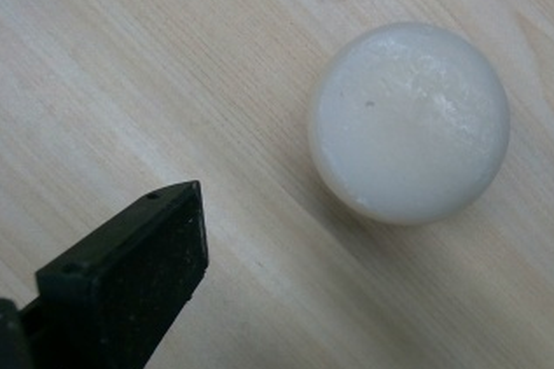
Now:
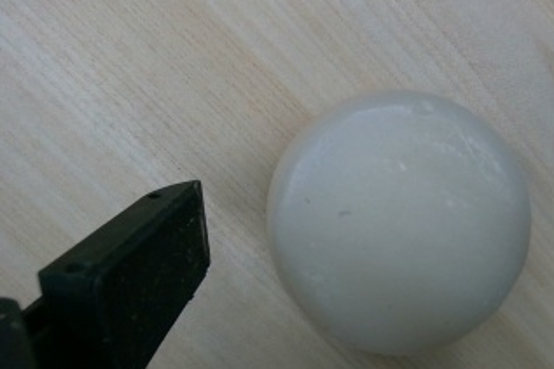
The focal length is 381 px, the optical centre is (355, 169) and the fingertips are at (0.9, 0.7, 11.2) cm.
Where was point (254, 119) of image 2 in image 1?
[289, 65]
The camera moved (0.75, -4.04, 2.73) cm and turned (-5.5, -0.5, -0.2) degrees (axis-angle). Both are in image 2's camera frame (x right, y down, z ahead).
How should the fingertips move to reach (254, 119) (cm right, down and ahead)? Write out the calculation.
In image 1: (289, 65)
Lens distortion: small
Corrected for the turn = (289, 65) rotated by (5.5, 0.5, 0.2) degrees = (291, 24)
Shift in y = 24 - 119 = -95 px
Pixels from centre = 24 - 169 = -145 px
Depth = (focal length * move down - pixels from centre * move ahead) / shift = (381 * (-4.04) - (-145) * 2.73) / (-95) = (-1539.24 - (-395.85)) / (-95) = -1143.39 / (-95) = 12.0 cm
Right of the camera = (x - centre x) * depth / focal length = (254 - 355) * 12.0 / 381 = -3.2 cm
Down from the camera = (y - centre y) * depth / focal length = (119 - 169) * 12.0 / 381 = -1.6 cm
From the fingertips = (right, down, depth) - fingertips = (-3.2, -1.6, 12.0) - (0.9, 0.7, 11.2) = (-4.1, -2.3, 0.8) cm
Between the fingers? no
